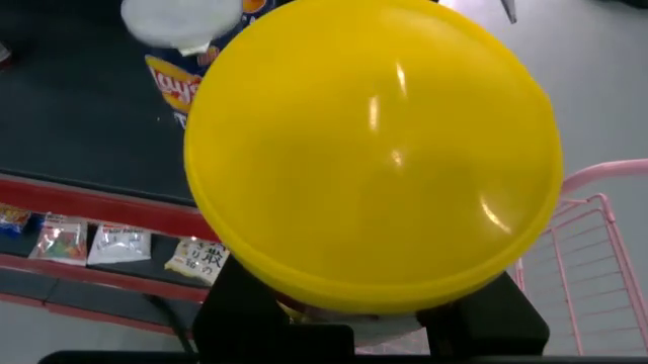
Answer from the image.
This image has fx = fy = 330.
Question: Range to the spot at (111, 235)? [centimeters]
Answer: 76.2 centimeters

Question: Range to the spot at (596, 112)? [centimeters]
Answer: 185.2 centimeters

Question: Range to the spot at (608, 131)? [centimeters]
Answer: 178.4 centimeters

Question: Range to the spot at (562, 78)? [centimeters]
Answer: 198.2 centimeters

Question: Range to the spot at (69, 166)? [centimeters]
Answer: 39.3 centimeters

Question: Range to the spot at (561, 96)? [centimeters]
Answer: 190.9 centimeters

